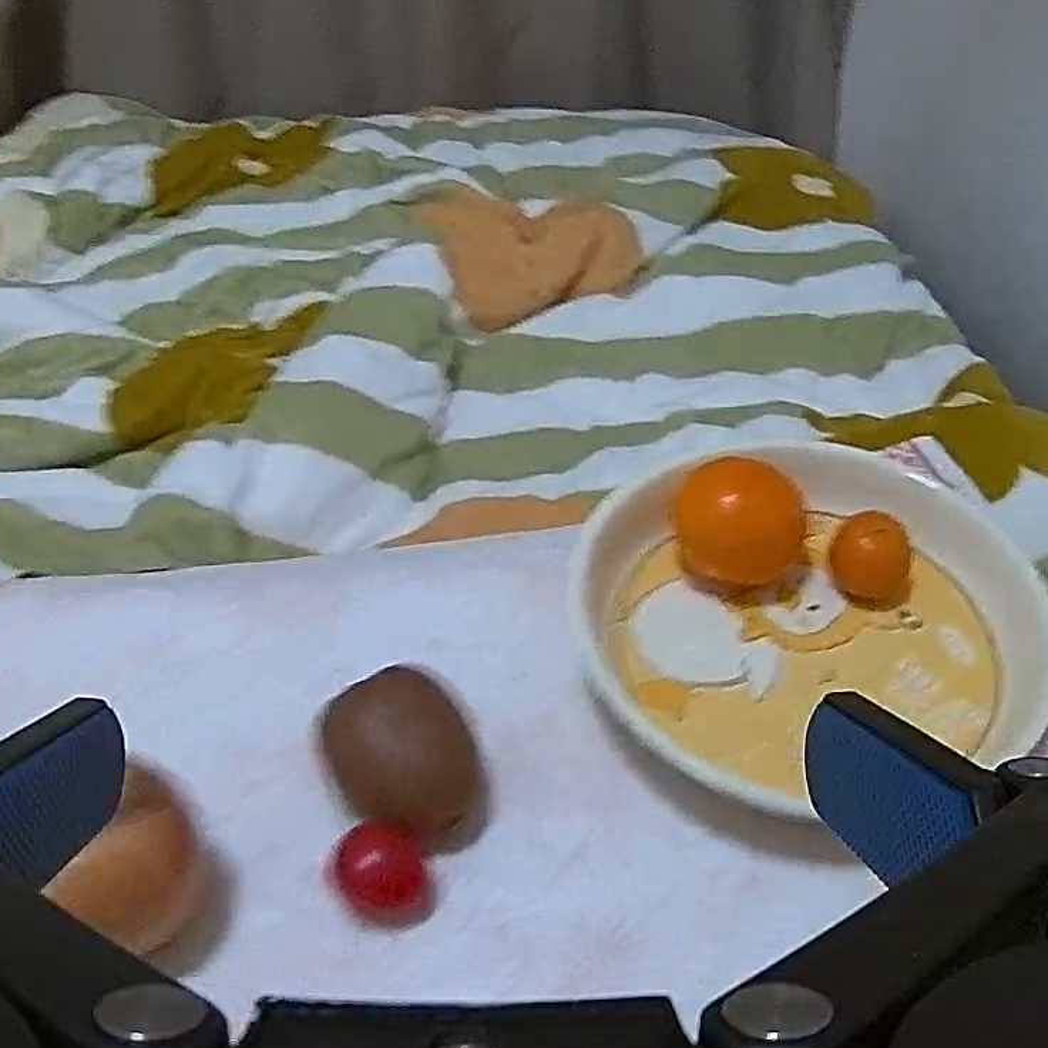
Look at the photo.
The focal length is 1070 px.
Operator: What would you say the width of the cherry tomato at [376, 865] is? Answer in centimetres. Digits only.
Robot: 3.0
Operator: What's the depth of the flowered quilt at [114, 338] in this frame? Answer in centimetres. Digits only.
Robot: 91.6
Operator: Estimate depth: the cherry tomato at [376, 865]. Answer in centimetres. Digits only.
Robot: 32.2
